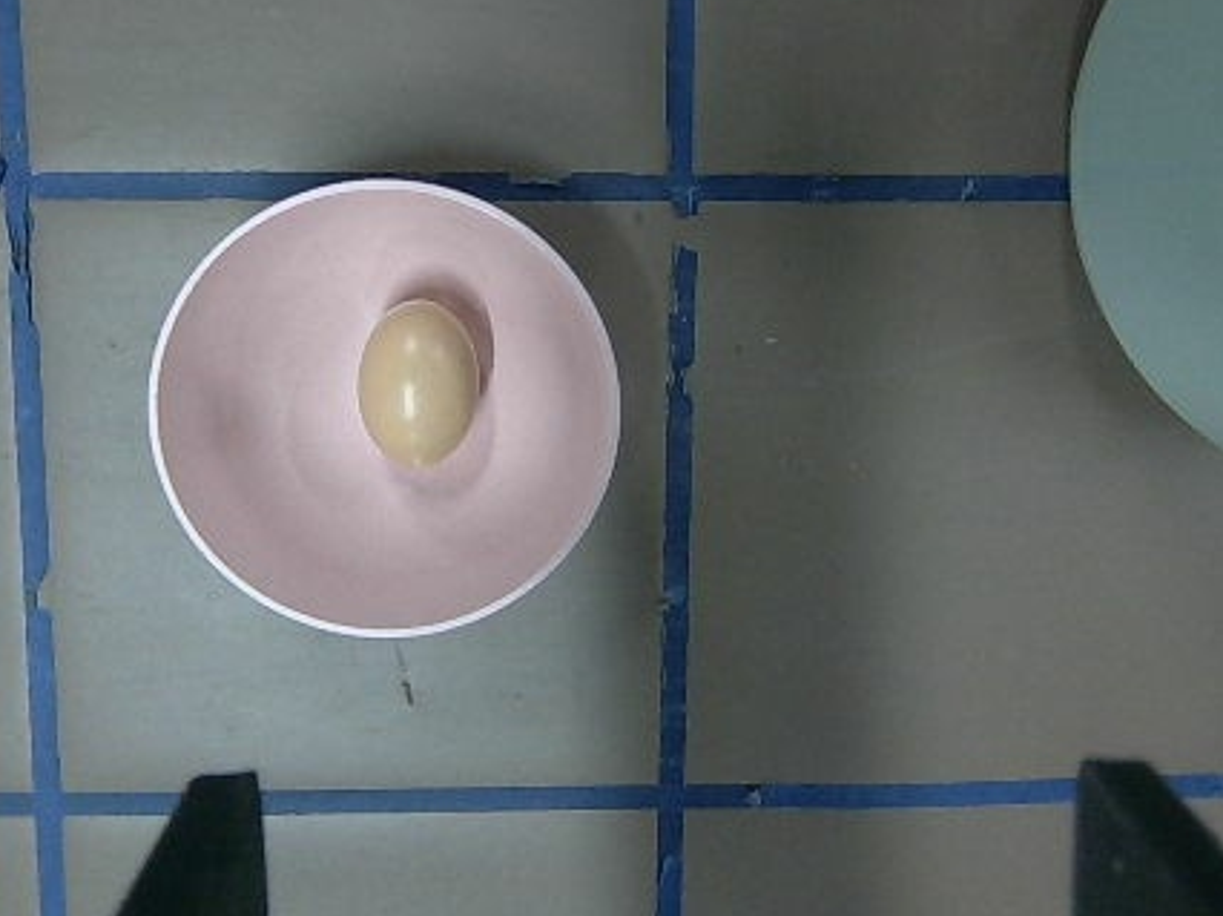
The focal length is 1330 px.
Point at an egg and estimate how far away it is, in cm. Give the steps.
Pixel: (417, 371)
Edges: (417, 300), (417, 466)
Size in the image = 466 - 300 = 166 px
Physical size ~ 5.8 cm
Distance from the camera = focal length * physical size / size in the image = 1330 * 5.8 / 166 = 46.5 cm
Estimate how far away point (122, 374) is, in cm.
49.2
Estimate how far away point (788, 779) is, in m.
0.524
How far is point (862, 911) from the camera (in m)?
0.534
